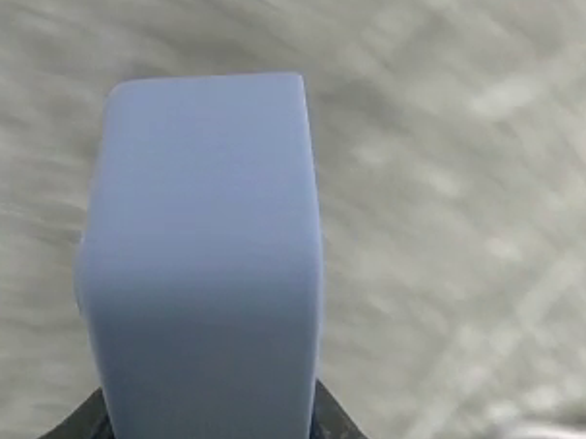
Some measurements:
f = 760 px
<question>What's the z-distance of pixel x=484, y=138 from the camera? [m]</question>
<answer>It's about 0.271 metres away.</answer>
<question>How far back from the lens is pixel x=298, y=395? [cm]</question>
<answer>Roughly 9.5 centimetres from the viewpoint.</answer>
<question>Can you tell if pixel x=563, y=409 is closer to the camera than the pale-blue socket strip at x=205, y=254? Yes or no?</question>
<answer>no</answer>
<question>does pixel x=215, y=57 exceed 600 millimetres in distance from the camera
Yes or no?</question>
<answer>no</answer>
